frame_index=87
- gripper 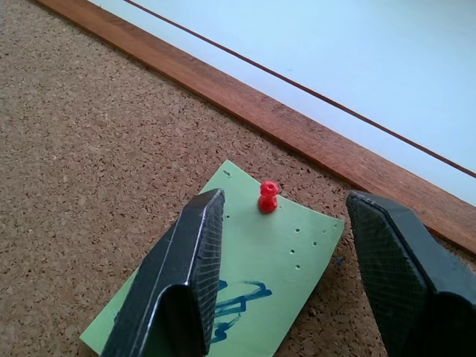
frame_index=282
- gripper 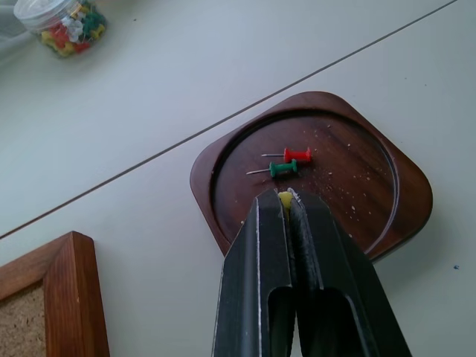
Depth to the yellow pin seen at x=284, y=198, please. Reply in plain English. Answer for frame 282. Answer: The z-distance from the camera to the yellow pin seen at x=284, y=198 is 8.8 centimeters.
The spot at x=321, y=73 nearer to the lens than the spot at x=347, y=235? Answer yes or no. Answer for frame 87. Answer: No.
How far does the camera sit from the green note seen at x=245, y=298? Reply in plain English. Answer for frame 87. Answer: The distance between the lens and the green note seen at x=245, y=298 is 9.4 centimeters.
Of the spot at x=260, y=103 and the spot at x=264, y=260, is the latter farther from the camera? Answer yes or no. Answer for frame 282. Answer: No.
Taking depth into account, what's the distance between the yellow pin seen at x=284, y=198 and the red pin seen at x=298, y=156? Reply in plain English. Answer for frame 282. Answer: Straight-line distance, the yellow pin seen at x=284, y=198 to the red pin seen at x=298, y=156: 11.6 centimeters.
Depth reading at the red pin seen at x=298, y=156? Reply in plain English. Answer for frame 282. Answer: The z-distance from the camera to the red pin seen at x=298, y=156 is 19.9 centimeters.
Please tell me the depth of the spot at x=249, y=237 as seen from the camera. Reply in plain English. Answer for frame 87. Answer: The scene depth at the spot at x=249, y=237 is 10.4 centimeters.
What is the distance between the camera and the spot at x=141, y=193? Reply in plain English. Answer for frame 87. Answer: The range from the camera to the spot at x=141, y=193 is 11.3 centimeters.
